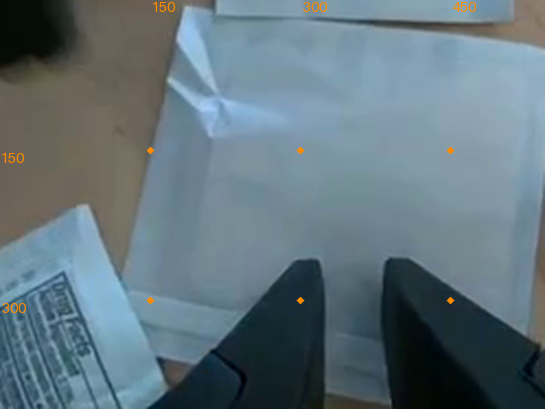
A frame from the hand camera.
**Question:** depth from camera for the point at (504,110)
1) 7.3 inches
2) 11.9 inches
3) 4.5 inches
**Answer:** 3)

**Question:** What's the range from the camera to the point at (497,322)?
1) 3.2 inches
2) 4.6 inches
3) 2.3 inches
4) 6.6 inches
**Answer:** 1)

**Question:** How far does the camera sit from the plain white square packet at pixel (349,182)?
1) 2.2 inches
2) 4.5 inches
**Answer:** 2)

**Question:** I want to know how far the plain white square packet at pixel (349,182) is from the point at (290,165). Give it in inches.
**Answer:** 0.4 inches

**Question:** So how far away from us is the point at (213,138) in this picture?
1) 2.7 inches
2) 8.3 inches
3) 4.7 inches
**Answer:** 3)

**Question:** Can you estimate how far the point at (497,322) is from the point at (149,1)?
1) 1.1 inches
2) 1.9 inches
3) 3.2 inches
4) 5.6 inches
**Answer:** 3)

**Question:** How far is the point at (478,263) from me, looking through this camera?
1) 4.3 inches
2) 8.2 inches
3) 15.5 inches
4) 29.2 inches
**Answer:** 1)

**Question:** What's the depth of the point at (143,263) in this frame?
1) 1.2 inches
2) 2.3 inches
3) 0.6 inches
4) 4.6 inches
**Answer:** 4)

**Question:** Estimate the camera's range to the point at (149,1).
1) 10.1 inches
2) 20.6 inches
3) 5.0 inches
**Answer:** 3)

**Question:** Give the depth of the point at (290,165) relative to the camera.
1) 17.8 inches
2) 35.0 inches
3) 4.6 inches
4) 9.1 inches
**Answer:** 3)

